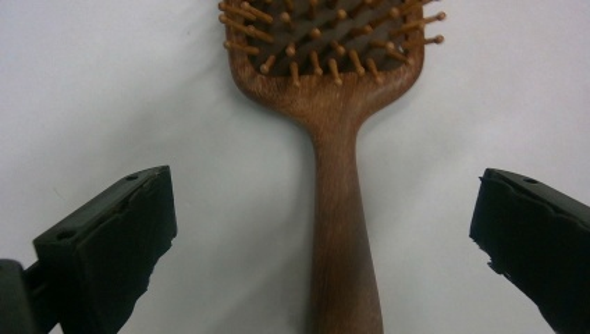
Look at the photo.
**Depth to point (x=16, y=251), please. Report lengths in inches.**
Around 5.0 in.

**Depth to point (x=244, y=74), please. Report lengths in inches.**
Around 4.7 in.

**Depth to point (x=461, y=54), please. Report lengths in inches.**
Around 5.4 in.

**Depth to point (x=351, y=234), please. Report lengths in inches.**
Around 4.5 in.

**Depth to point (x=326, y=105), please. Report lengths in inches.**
Around 4.6 in.

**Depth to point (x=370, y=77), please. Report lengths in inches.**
Around 4.6 in.

